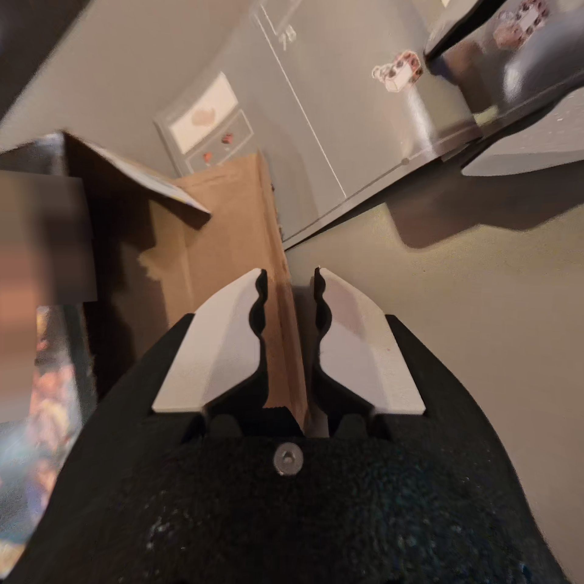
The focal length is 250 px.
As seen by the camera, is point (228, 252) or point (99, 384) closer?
point (228, 252)

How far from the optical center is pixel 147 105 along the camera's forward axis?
7.30 inches

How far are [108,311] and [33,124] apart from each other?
0.174 m

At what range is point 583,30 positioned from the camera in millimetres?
122

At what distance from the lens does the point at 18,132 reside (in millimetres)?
216

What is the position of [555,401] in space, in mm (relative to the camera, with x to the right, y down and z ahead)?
(157, 65, 146)

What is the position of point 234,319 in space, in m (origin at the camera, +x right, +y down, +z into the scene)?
(-0.021, 0.010, 0.090)

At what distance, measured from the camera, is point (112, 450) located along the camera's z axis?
5.4cm

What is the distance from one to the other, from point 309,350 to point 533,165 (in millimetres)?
150

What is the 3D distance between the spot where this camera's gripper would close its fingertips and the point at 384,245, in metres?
0.066

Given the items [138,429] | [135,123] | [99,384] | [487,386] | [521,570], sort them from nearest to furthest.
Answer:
[521,570], [138,429], [487,386], [135,123], [99,384]

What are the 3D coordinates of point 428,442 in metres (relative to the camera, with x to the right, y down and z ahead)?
(0.031, 0.034, 0.055)

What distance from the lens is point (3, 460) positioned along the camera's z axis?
0.476 feet

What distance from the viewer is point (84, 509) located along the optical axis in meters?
0.045

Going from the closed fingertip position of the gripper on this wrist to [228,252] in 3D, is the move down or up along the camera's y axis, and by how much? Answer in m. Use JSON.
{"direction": "up", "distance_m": 0.019}

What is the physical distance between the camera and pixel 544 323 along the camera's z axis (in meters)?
0.143

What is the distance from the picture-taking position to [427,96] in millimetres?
119

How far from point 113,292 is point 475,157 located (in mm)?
263

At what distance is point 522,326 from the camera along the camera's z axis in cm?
14.6

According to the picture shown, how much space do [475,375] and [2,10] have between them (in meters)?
0.463

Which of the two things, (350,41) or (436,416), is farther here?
(350,41)

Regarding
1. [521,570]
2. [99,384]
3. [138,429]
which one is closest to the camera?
[521,570]

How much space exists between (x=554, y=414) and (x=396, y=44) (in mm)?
222

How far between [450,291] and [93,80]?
12.12 inches

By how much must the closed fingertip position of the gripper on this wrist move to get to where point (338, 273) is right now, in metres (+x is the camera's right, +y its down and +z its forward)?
(0.033, -0.002, 0.025)

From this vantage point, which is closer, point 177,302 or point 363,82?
point 363,82

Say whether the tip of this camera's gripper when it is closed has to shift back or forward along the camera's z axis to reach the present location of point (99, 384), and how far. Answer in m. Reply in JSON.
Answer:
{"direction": "forward", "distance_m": 0.082}
